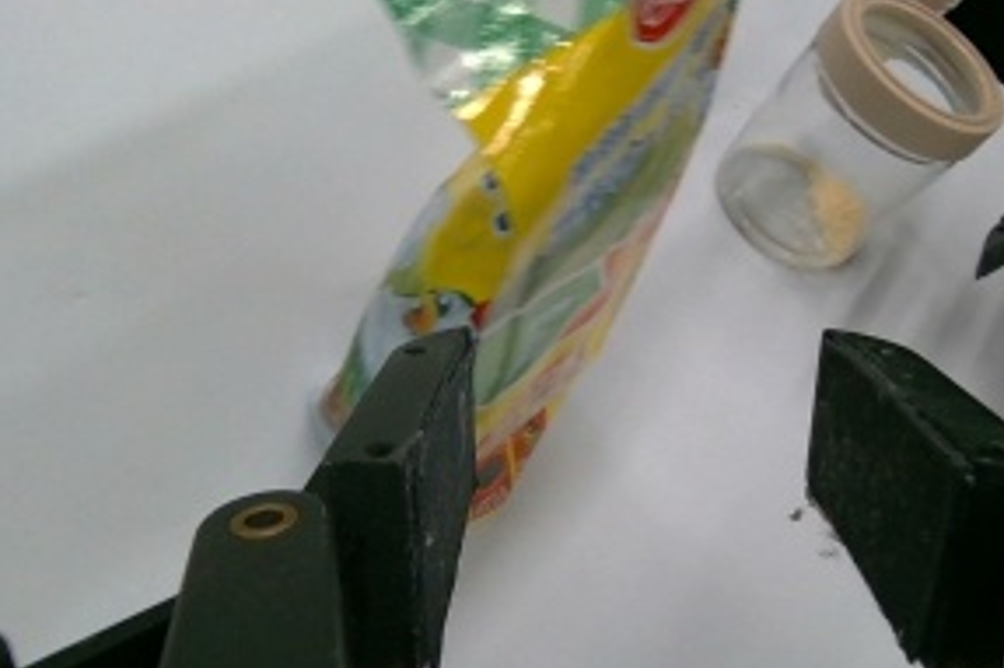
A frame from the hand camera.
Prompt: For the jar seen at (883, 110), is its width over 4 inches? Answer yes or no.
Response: No.

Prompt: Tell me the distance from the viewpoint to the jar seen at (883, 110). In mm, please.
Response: Roughly 281 millimetres.

